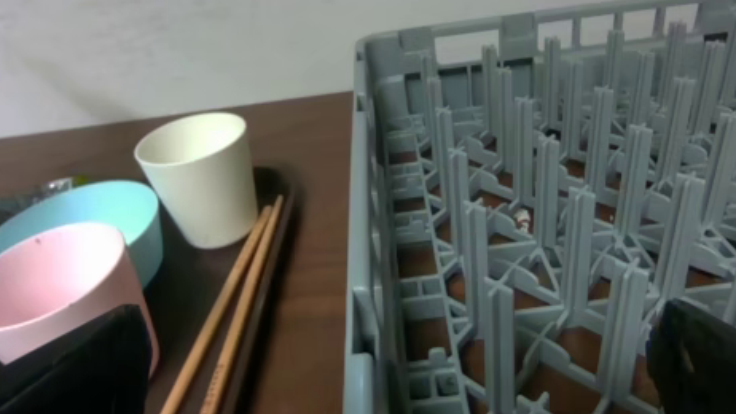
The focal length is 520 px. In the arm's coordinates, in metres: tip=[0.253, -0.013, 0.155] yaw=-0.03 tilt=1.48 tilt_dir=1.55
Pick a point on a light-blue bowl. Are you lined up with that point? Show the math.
Light-blue bowl: at (118, 203)
Going straight down, the gripper lands: below the image
Offset right in the image ~ -0.227 m
Offset up in the image ~ 0.254 m
Image right, in the arm's axes = (cos(yaw), sin(yaw)) = (cos(-0.03), sin(-0.03)) = (1.000, -0.030)
Image up, in the arm's axes = (-sin(yaw), cos(yaw)) = (0.030, 1.000)
Move = offset right * image right + offset up * image up = -0.227 * (1.000, -0.030) + 0.254 * (0.030, 1.000) = (-0.219, 0.261) m
New position = tip + move = (0.253, -0.013) + (-0.219, 0.261) = (0.034, 0.248) m
Distance to move = sqrt((-0.219)**2 + 0.261**2) = 0.341 m
Lined up (within 0.02 m)? 0.341 >= 0.02, so no
